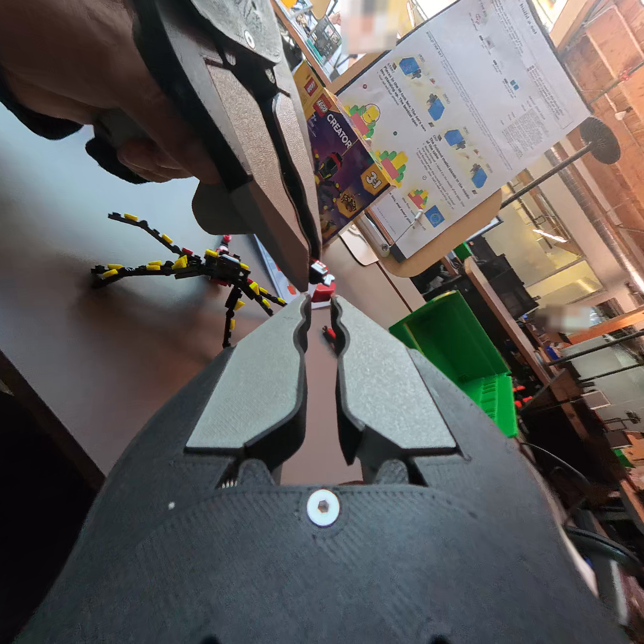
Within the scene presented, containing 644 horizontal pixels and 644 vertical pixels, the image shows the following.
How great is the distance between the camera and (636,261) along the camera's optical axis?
4.99 m

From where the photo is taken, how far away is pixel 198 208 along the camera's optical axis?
14.8 cm

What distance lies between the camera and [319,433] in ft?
0.82

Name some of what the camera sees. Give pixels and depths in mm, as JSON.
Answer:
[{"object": "black-and-yellow spider model", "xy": [216, 266], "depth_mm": 185}, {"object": "printed sheet", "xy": [453, 122], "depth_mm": 449}, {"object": "lego box", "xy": [341, 163], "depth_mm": 385}]

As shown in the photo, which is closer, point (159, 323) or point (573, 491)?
point (159, 323)

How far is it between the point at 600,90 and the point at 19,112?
6.34 metres

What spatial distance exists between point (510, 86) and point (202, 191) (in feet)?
1.96

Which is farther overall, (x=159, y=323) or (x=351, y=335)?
(x=159, y=323)

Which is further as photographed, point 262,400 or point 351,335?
point 351,335

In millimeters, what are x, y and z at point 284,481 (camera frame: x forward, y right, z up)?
(205, -28, -121)

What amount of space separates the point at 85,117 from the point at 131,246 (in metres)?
0.09

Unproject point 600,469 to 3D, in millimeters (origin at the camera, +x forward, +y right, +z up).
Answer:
(712, 733, -389)

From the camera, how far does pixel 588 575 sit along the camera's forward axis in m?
0.34

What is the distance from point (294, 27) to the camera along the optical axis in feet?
5.14

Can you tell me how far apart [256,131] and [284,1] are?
2.54 m

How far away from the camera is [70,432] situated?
136 millimetres

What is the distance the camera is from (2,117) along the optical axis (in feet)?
0.60

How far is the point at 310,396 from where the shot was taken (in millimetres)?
267
